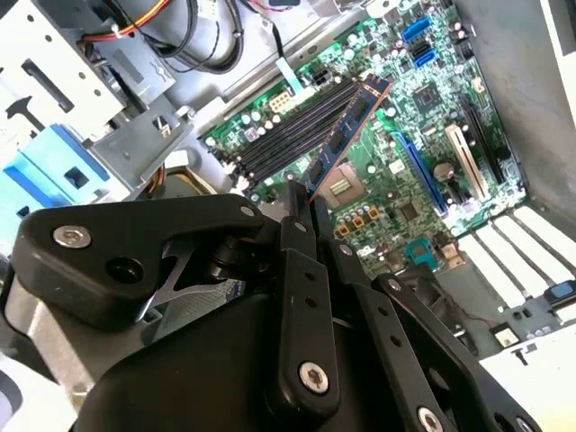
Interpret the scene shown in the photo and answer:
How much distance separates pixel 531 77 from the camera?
9.90 inches

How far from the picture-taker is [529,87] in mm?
260

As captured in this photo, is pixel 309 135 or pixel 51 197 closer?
pixel 51 197

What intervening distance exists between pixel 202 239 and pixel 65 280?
0.04 m

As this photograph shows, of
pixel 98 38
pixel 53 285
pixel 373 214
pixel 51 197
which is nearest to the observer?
pixel 53 285

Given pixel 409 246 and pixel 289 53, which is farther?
pixel 409 246

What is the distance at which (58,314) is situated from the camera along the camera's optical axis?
0.07 meters

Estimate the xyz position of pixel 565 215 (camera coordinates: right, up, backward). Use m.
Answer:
(0.257, 0.000, -0.325)

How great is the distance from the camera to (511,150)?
0.35 m

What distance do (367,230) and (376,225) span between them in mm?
11

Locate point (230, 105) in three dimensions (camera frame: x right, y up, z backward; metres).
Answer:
(-0.053, 0.104, -0.336)

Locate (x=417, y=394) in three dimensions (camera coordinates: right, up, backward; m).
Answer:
(0.025, -0.035, -0.068)

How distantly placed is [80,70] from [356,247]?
0.30m

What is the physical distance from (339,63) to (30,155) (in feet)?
0.80

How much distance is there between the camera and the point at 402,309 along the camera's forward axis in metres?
0.11

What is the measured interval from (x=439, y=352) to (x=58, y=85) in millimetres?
209

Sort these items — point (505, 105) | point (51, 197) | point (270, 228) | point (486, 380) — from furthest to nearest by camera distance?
point (505, 105) > point (51, 197) > point (270, 228) > point (486, 380)

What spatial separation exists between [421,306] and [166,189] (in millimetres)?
324

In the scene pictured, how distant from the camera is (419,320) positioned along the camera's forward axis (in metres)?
0.10

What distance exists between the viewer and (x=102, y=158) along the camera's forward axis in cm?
20.6

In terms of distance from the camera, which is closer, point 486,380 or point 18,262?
point 18,262

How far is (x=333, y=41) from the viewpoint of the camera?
30.6cm

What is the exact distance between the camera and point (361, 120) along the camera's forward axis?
0.14 meters
